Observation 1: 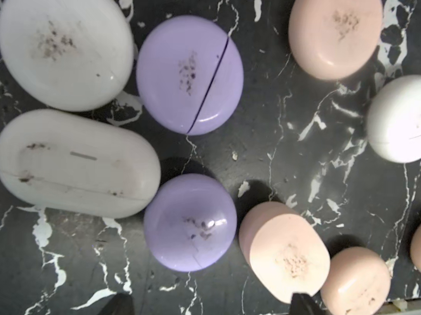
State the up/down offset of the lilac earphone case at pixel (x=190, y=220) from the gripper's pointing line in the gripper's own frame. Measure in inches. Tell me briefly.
0.2 inches up relative to the gripper axis.

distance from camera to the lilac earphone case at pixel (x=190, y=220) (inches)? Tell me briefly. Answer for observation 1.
Looks like 5.1 inches.

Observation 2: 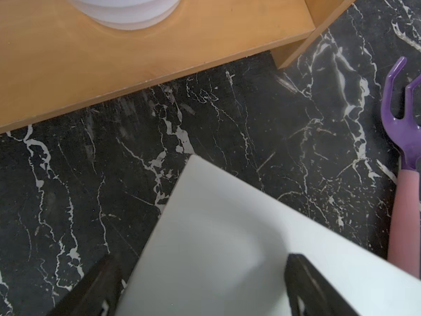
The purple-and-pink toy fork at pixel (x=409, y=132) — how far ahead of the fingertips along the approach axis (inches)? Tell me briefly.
Estimated 6.5 inches.

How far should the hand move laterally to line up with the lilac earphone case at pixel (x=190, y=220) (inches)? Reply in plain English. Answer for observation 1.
0.5 inches to the left to line up with the lilac earphone case at pixel (x=190, y=220).

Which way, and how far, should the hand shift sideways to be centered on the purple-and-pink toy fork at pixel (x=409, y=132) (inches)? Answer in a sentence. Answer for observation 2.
That's 8.6 inches to the right.

